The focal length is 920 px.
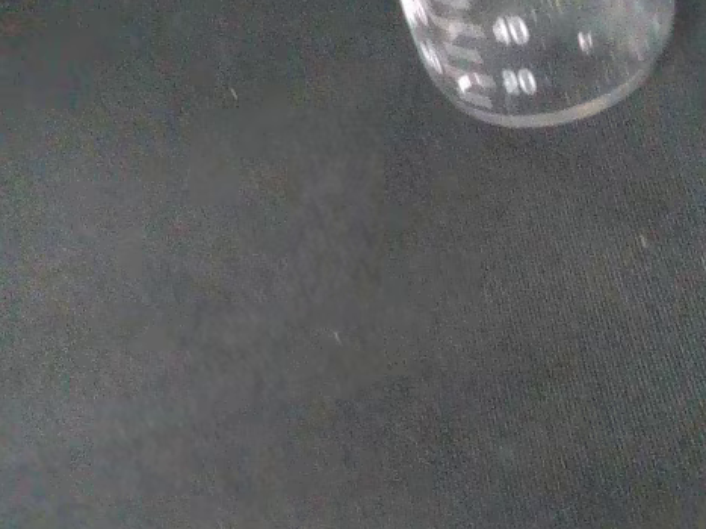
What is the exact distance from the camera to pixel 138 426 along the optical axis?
167mm

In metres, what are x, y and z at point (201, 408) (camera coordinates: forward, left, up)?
(0.165, 0.027, -0.026)

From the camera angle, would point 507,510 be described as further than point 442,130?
No

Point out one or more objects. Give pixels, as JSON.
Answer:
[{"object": "beaker", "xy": [543, 14]}]

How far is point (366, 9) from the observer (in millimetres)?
210

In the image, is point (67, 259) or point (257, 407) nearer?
point (257, 407)

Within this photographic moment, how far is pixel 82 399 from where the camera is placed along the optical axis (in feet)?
0.57

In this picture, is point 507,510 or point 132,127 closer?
point 507,510

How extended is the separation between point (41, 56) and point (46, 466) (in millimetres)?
111

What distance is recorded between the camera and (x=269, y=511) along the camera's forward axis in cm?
15.0

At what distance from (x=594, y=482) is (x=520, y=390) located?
0.02 meters

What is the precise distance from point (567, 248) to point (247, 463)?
0.219 feet

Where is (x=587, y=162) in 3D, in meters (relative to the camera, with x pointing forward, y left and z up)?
(0.170, -0.043, 0.019)

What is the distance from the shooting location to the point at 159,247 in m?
0.19

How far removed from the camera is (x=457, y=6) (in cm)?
16.2

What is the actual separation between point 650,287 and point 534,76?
0.04 metres

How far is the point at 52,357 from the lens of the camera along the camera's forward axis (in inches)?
7.11

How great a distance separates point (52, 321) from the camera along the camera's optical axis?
0.19 m
